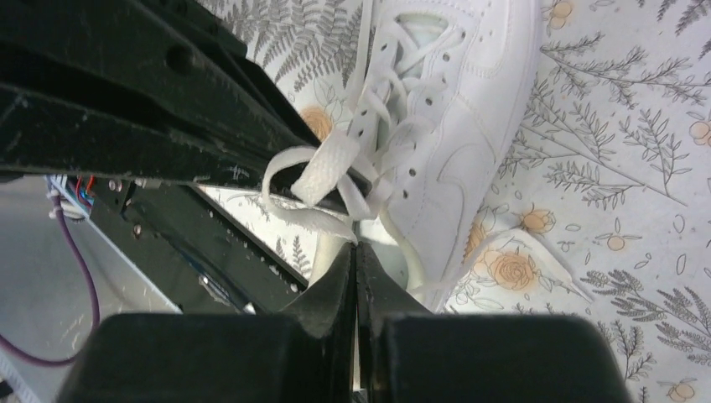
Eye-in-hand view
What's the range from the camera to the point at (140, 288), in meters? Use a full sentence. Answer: The camera is separated from the point at (140, 288) by 0.419 meters.
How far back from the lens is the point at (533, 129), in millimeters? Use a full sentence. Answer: The distance between the lens and the point at (533, 129) is 238 millimeters.
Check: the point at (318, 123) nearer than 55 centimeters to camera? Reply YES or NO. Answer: YES
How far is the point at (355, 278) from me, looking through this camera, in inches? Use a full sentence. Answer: From the viewpoint of this photo, the point at (355, 278) is 4.2 inches away.
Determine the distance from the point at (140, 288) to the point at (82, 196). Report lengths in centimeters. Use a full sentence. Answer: In the real scene, the point at (140, 288) and the point at (82, 196) are separated by 13.9 centimeters, point to point.
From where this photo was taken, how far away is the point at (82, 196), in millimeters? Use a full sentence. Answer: The point at (82, 196) is at a depth of 441 millimeters.
